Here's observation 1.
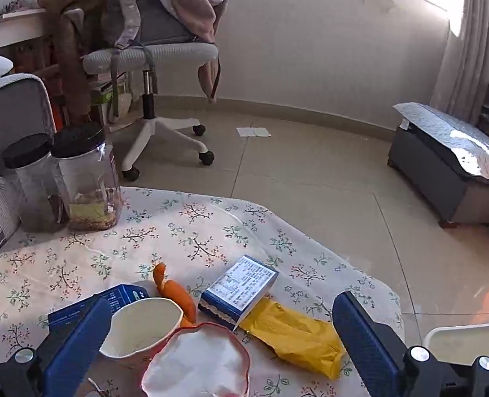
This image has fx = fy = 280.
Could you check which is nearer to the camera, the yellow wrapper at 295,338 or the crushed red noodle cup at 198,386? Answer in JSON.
{"value": "crushed red noodle cup"}
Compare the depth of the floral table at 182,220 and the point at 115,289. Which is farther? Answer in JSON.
{"value": "floral table at 182,220"}
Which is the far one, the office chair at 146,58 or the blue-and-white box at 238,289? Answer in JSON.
{"value": "office chair"}
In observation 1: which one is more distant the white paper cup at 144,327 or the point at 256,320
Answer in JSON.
{"value": "point at 256,320"}
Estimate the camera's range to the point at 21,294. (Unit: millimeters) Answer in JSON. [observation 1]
{"value_mm": 286}
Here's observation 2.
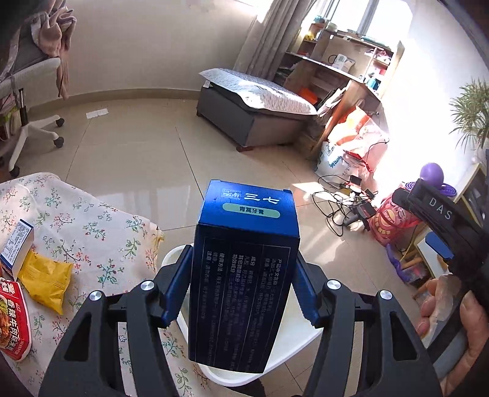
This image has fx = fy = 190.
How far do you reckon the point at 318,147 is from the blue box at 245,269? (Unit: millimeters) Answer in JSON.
{"value_mm": 1307}
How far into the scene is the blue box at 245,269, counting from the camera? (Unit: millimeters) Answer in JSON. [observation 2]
{"value_mm": 94}
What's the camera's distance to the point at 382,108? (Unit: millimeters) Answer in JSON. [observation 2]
{"value_mm": 923}
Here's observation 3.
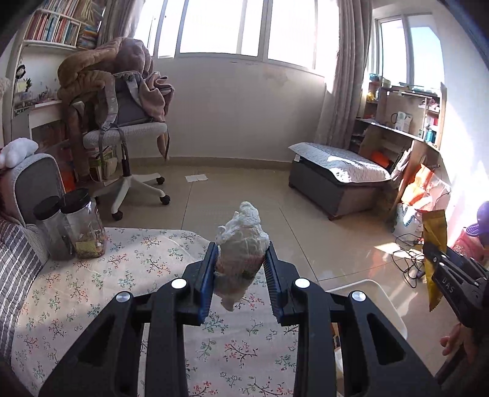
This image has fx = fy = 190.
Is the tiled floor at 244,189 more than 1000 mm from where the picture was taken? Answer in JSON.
{"value": true}
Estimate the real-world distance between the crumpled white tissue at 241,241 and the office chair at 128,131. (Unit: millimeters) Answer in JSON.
{"value_mm": 912}
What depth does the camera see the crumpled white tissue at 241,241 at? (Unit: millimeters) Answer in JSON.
{"value_mm": 107}
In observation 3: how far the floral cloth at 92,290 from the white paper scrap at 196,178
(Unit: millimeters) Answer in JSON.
{"value_mm": 1275}
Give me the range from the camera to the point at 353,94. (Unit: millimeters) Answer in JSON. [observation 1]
{"value_mm": 1587}
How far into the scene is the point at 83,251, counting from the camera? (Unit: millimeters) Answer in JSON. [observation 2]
{"value_mm": 196}
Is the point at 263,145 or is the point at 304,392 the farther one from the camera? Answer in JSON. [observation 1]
{"value": "point at 263,145"}
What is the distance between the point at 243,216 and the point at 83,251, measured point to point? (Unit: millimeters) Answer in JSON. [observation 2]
{"value_mm": 256}
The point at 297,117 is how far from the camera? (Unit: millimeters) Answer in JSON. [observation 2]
{"value_mm": 1081}
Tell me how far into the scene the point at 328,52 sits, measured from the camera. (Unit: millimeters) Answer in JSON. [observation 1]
{"value_mm": 1460}
